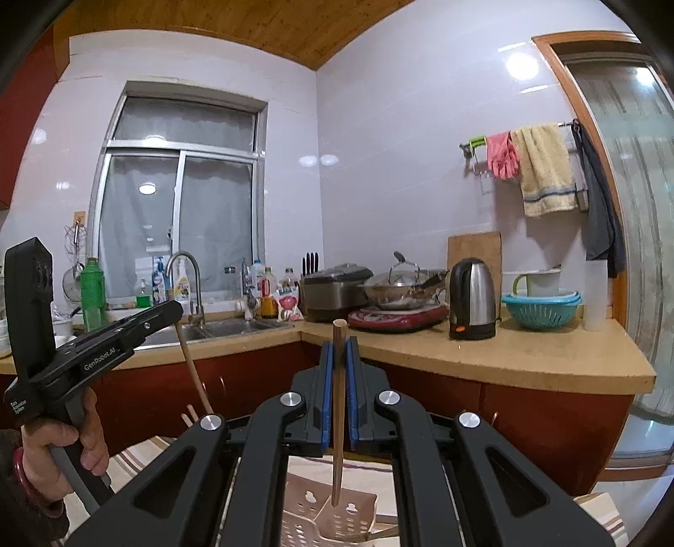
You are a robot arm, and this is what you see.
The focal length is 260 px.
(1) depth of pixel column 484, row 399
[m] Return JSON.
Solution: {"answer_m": 0.46}
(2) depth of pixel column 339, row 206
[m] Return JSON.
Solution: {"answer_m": 1.65}
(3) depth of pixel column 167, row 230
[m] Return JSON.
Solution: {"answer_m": 1.26}
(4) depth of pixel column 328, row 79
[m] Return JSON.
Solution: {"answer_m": 1.67}
